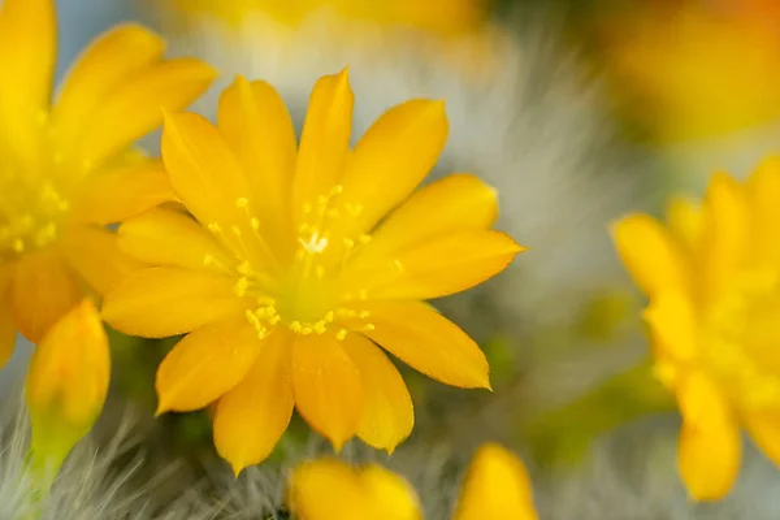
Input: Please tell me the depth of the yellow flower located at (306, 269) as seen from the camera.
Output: Around 113 mm.
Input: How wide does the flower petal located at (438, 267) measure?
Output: Around 4 mm.
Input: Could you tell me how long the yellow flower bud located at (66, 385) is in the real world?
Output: Around 13 mm.
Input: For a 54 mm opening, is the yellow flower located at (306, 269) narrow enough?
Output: Yes.
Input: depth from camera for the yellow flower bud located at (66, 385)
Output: Around 102 mm.
